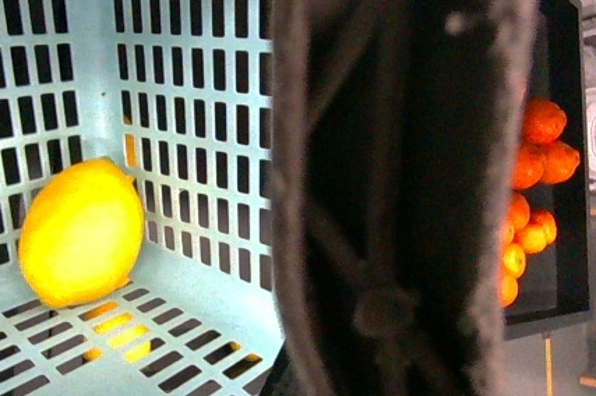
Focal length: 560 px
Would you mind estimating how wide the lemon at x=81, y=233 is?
Approximately 69 mm.
